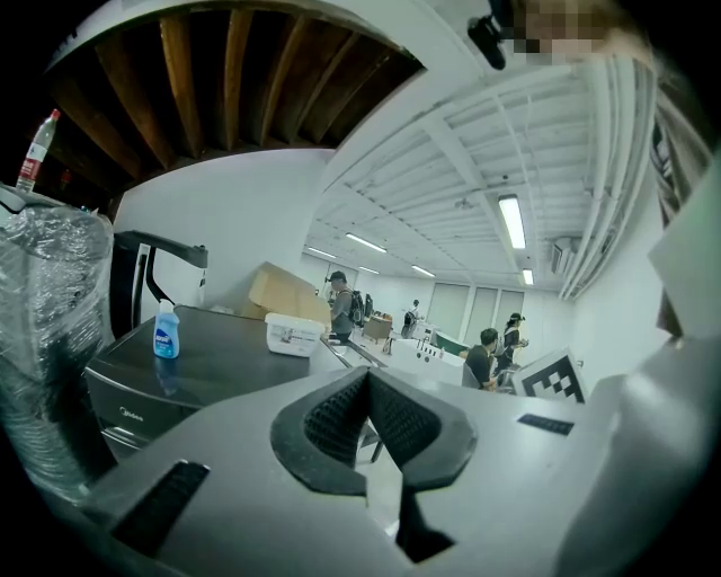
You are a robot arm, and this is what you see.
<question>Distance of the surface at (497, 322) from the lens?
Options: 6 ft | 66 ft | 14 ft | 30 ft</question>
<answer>14 ft</answer>
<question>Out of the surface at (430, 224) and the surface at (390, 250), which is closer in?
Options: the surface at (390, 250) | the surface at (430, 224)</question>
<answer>the surface at (430, 224)</answer>
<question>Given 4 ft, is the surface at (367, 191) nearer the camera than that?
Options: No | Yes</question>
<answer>No</answer>
